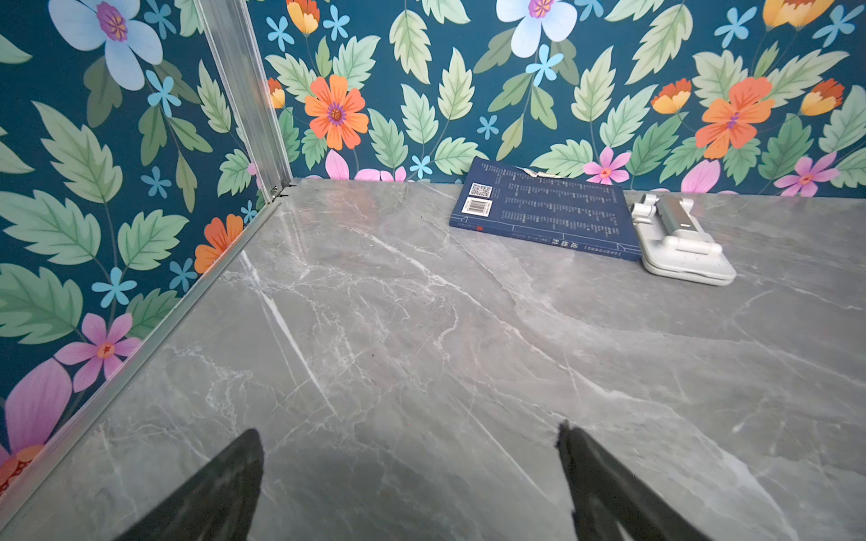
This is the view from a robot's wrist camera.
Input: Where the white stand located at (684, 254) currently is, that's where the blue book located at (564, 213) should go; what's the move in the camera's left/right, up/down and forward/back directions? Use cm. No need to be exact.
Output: Right: 8 cm / down: 5 cm / back: 6 cm
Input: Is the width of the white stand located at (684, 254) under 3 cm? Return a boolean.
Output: False
